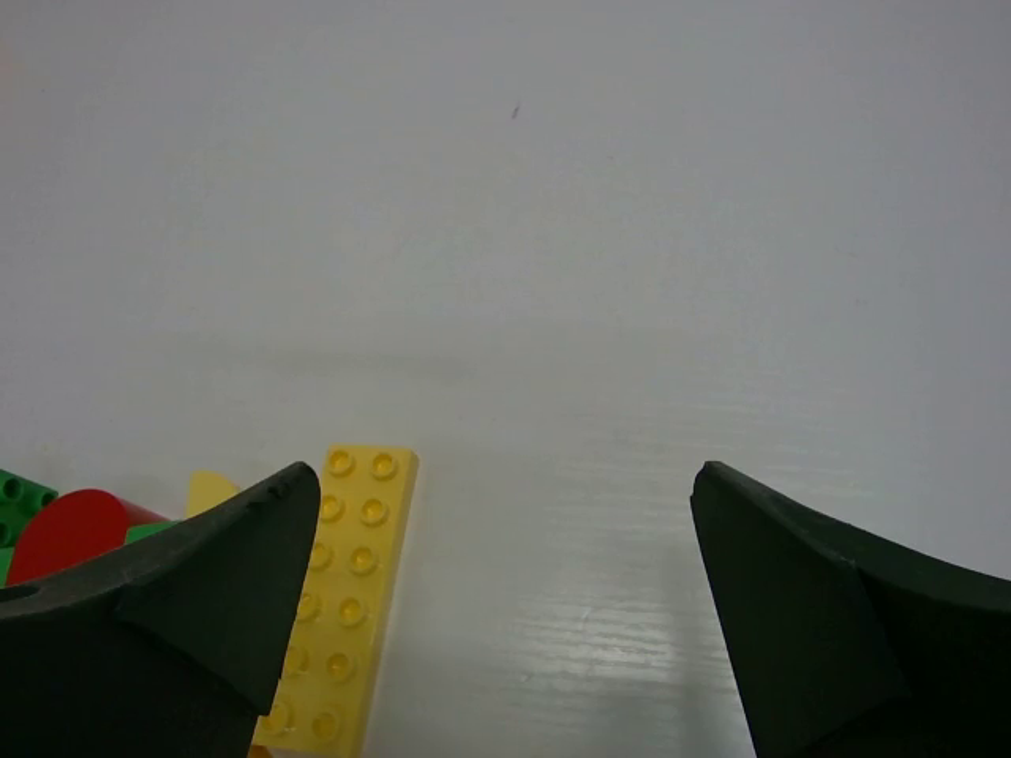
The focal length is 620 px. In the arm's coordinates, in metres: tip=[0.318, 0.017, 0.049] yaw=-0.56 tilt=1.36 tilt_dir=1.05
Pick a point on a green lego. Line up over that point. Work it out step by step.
Green lego: pixel (22, 498)
Going straight down, the gripper lands at: (538, 550)
Error right in the picture: about -0.177 m
Error up in the picture: about 0.019 m
Picture right, in the arm's axes = (cos(yaw), sin(yaw)) = (cos(-0.56), sin(-0.56)) = (0.847, -0.531)
Picture up, in the arm's axes = (-sin(yaw), cos(yaw)) = (0.531, 0.847)
Move = error right * picture right + error up * picture up = -0.177 * (0.847, -0.531) + 0.019 * (0.531, 0.847) = (-0.140, 0.110) m
Goal = tip + move = (0.318, 0.017) + (-0.140, 0.110) = (0.178, 0.127) m
Distance to move = sqrt((-0.140)^2 + 0.110^2) = 0.178 m
Lined up to begin with (within 0.02 m)? 0.178 >= 0.02, so no
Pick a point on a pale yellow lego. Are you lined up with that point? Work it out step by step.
Pale yellow lego: pixel (318, 717)
Going straight down, the gripper lands at: (538, 550)
Error right in the picture: about -0.065 m
Error up in the picture: about -0.049 m
Picture right, in the arm's axes = (cos(yaw), sin(yaw)) = (cos(-0.56), sin(-0.56)) = (0.847, -0.531)
Picture up, in the arm's axes = (-sin(yaw), cos(yaw)) = (0.531, 0.847)
Move = error right * picture right + error up * picture up = -0.065 * (0.847, -0.531) + (-0.049) * (0.531, 0.847) = (-0.081, -0.007) m
Goal = tip + move = (0.318, 0.017) + (-0.081, -0.007) = (0.237, 0.010) m
Distance to move = sqrt((-0.081)^2 + (-0.007)^2) = 0.081 m
Lined up (within 0.02 m)? 0.081 >= 0.02, so no
